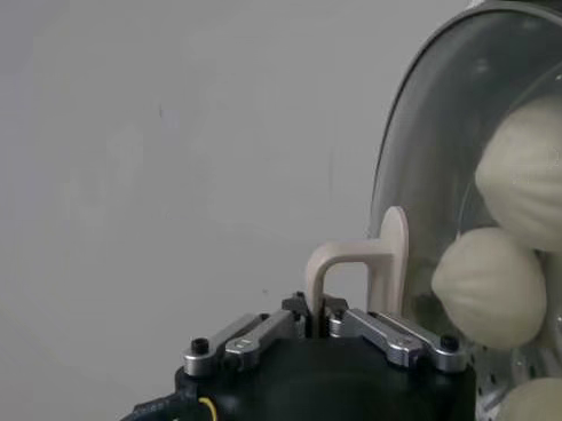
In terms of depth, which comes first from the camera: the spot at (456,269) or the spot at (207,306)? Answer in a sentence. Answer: Comparing the spot at (456,269) and the spot at (207,306), the smaller distance from the camera belongs to the spot at (456,269).
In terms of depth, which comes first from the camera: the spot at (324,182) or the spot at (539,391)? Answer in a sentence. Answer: Comparing the spot at (324,182) and the spot at (539,391), the smaller distance from the camera belongs to the spot at (539,391).
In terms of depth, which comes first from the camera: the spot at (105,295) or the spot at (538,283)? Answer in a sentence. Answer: Comparing the spot at (105,295) and the spot at (538,283), the smaller distance from the camera belongs to the spot at (538,283).
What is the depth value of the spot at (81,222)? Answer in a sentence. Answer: The camera is separated from the spot at (81,222) by 48.6 cm.
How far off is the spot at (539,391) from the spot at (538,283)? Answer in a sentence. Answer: Taking depth into account, the spot at (538,283) and the spot at (539,391) are 5.8 cm apart.
